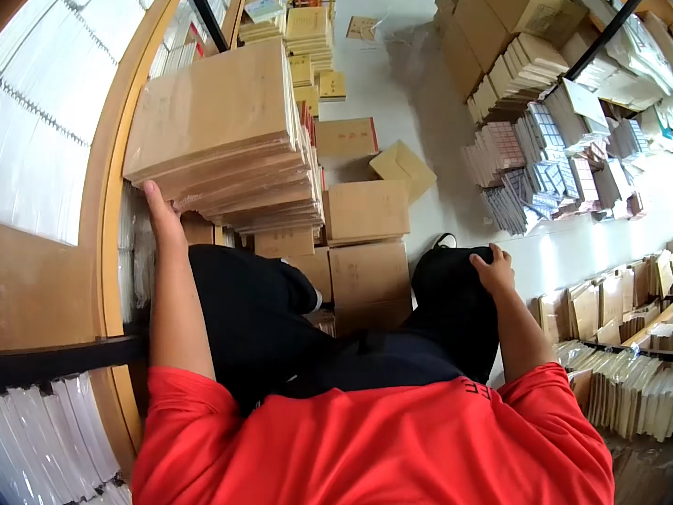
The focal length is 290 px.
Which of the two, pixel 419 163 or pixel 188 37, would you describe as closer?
pixel 188 37

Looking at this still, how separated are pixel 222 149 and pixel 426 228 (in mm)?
974

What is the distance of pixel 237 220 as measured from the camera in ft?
2.472

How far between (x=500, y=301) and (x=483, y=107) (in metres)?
1.049

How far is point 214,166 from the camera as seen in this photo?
0.380 m

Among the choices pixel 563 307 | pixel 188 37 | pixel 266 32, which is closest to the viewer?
pixel 188 37

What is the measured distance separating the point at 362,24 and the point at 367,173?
1.076 m

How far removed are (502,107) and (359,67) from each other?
816mm

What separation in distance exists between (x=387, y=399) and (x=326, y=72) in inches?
57.01

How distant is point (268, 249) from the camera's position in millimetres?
885

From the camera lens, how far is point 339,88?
1.242m

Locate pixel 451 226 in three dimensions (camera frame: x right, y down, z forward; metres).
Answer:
(0.499, -0.107, 1.163)

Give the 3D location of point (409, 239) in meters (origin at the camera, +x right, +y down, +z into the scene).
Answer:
(0.296, -0.052, 1.133)

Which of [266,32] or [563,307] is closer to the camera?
[266,32]

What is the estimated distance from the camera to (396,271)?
92.6cm

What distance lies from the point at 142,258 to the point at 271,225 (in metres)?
0.386

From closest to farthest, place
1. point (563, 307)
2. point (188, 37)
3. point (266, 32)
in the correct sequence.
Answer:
point (188, 37) → point (266, 32) → point (563, 307)

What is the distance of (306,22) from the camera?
99.5 cm

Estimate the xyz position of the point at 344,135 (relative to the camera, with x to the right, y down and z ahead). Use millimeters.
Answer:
(33, -489, 1117)

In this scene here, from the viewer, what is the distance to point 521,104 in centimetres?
94.5

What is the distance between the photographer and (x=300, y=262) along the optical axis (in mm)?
955

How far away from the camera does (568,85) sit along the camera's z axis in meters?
0.695
